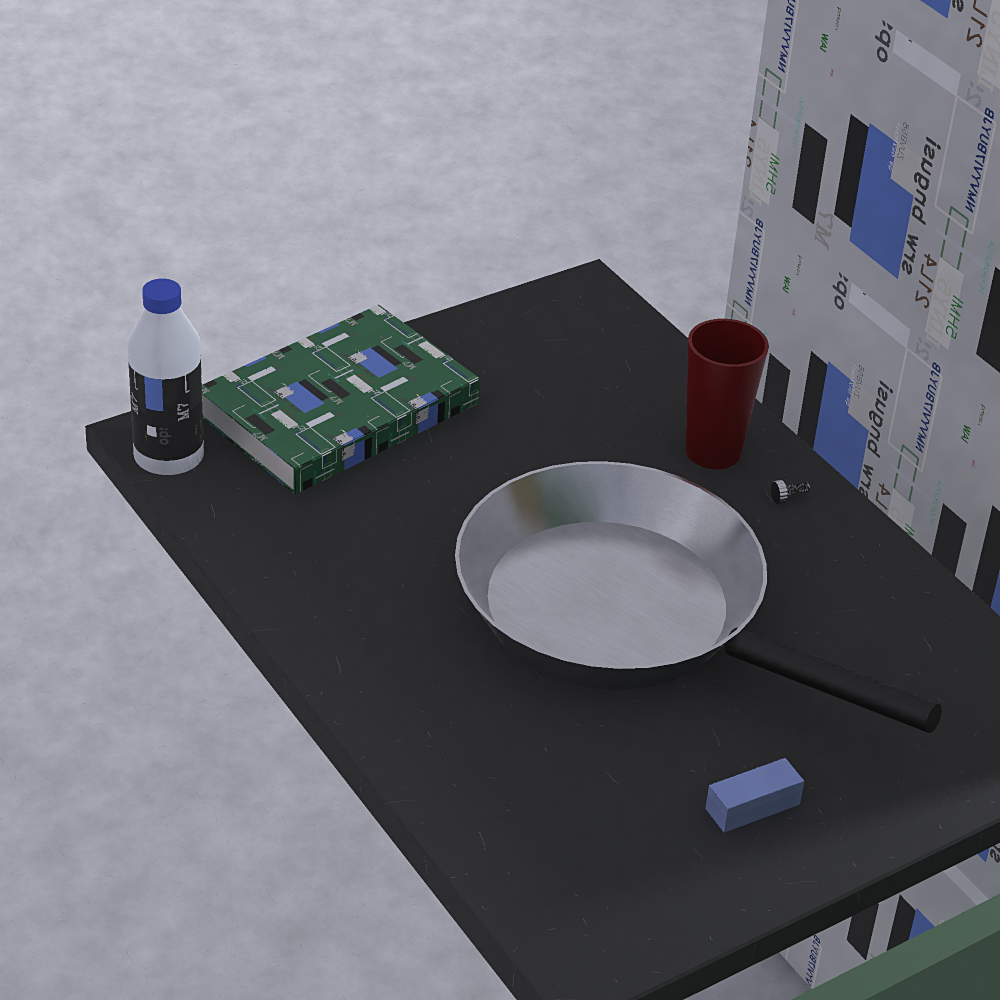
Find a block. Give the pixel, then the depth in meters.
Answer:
(754, 795), 1.719 meters

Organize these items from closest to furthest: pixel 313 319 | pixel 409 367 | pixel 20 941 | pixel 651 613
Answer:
pixel 651 613 → pixel 409 367 → pixel 20 941 → pixel 313 319

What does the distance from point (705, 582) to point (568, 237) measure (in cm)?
197.3

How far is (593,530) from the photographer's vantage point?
1962mm

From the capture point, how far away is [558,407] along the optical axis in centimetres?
209.0

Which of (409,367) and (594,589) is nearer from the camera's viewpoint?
(594,589)

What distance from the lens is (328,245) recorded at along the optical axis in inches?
148.93

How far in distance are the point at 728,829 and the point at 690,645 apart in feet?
0.612

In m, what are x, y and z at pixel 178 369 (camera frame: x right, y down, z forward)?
(-0.254, -0.103, 1.929)

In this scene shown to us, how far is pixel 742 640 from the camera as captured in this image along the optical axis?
5.947ft

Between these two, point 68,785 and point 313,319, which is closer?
point 68,785

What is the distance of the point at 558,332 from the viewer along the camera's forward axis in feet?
7.133

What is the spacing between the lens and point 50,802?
2867 millimetres

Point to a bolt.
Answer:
(785, 490)

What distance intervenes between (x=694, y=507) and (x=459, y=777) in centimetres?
33.1

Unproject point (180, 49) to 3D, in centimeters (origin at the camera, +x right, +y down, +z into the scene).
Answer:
(-55.2, -77.8, 421.8)

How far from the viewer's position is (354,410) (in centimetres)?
202.8

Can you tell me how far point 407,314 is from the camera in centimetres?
365.4

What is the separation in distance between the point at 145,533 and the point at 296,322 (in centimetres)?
51.8
